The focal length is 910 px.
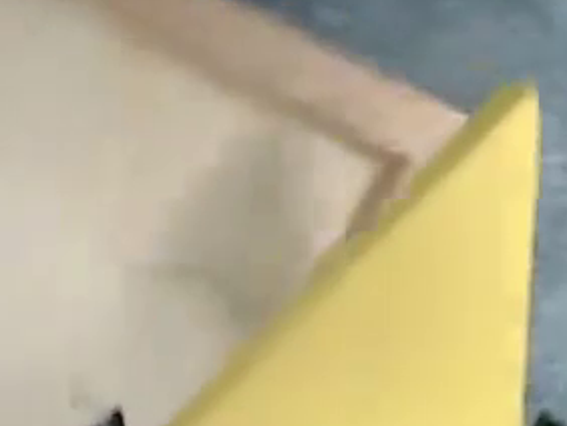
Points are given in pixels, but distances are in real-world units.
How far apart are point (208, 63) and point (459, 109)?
0.042 m

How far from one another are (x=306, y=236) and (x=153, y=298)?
0.098 ft

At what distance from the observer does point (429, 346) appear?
10.5cm

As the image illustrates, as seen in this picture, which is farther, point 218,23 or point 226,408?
point 218,23

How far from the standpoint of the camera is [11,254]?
0.158 m

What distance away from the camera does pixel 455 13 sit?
14.6 cm

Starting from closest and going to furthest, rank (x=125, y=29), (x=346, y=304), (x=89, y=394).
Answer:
(x=346, y=304) < (x=125, y=29) < (x=89, y=394)

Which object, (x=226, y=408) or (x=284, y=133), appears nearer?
(x=226, y=408)

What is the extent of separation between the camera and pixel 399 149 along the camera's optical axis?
0.152 m

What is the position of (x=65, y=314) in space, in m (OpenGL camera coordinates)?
(-0.040, -0.018, -0.163)

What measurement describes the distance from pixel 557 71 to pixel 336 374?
0.239 feet

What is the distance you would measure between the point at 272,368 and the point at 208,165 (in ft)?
0.182

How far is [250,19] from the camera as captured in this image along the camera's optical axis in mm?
142

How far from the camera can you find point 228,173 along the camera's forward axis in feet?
0.501

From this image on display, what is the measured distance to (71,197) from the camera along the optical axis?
0.154 metres

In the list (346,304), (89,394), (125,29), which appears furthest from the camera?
(89,394)

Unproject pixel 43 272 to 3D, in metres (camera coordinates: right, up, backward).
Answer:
(-0.043, -0.011, -0.159)

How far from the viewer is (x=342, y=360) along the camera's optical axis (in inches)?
4.13

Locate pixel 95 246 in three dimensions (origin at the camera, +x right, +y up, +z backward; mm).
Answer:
(-33, -6, -158)

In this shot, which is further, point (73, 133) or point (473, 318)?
point (73, 133)

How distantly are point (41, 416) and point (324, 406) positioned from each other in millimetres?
84

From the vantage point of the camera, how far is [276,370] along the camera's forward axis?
0.104 m

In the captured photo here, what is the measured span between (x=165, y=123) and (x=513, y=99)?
0.066 meters
